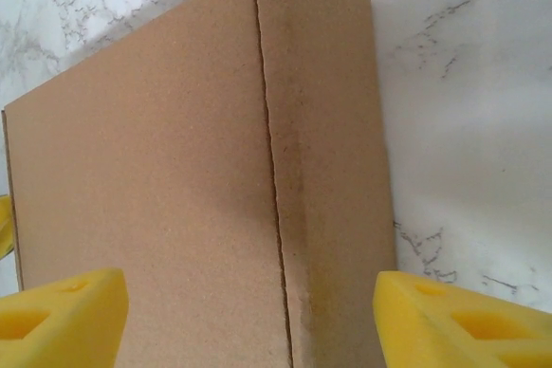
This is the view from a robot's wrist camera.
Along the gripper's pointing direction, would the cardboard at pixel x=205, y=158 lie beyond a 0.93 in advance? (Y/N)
Y.
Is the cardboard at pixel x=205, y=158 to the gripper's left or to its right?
Left.
